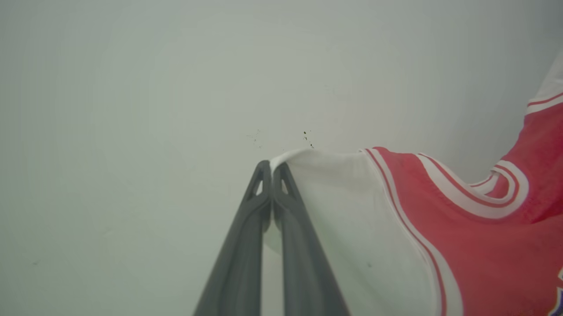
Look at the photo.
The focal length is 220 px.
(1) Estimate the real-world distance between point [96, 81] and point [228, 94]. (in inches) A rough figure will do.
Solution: 7in
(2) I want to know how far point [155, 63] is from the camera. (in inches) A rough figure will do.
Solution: 13in
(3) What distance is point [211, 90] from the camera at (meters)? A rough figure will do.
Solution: 0.34m
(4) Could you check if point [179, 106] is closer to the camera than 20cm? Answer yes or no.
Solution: no
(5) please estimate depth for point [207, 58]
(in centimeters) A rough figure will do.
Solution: 33cm
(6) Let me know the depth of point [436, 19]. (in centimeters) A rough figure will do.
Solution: 42cm
